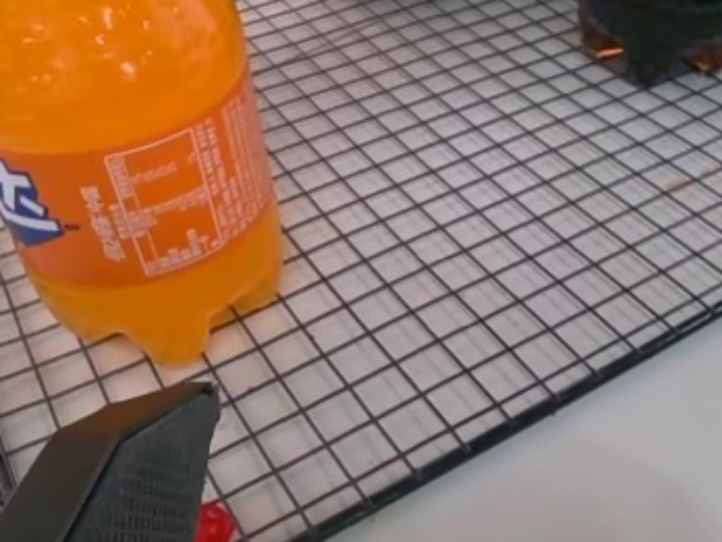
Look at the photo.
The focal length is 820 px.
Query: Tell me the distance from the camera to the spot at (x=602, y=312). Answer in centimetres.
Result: That's 20.6 centimetres.
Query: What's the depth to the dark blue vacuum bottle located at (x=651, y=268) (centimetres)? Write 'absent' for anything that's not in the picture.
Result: absent
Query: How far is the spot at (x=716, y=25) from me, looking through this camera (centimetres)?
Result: The depth is 26.5 centimetres.
